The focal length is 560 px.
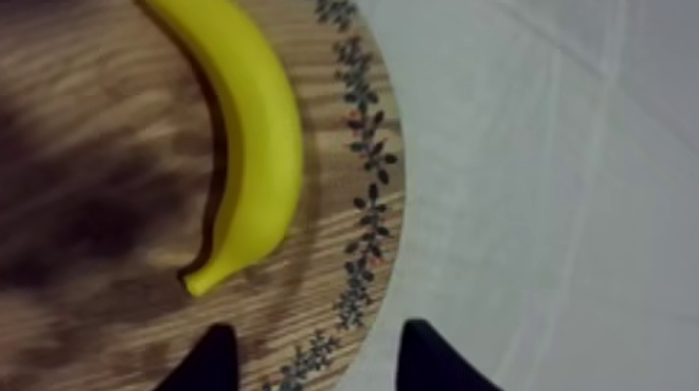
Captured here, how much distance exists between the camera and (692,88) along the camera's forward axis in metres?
0.534

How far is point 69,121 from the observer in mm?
232

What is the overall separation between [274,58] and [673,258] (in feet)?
1.647

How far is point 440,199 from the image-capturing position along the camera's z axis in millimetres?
346

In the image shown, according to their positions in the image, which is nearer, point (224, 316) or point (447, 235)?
point (224, 316)

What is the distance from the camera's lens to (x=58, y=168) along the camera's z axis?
23.0cm

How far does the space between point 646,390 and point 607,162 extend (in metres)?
0.293

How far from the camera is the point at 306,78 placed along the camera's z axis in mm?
283

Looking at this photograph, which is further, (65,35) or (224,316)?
(224,316)

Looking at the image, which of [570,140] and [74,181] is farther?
[570,140]

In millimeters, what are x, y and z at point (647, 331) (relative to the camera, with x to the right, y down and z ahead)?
(320, 144, 522)

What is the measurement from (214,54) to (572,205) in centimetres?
30.7

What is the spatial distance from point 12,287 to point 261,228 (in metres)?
0.124

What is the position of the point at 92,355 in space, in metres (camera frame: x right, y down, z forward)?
(-0.125, 0.080, 0.245)

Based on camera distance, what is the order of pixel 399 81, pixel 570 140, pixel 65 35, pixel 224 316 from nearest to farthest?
pixel 65 35, pixel 224 316, pixel 399 81, pixel 570 140

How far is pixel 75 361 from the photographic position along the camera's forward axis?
0.241 meters

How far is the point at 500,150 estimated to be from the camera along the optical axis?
37.1cm

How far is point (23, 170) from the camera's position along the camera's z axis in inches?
8.74

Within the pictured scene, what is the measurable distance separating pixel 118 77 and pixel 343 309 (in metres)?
0.170

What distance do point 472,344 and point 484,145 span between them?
0.136 meters

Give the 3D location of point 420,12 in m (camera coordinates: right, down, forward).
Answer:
(0.044, -0.112, 0.328)

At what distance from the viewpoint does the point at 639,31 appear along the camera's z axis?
1.526 feet

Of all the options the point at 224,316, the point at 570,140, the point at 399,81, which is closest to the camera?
the point at 224,316
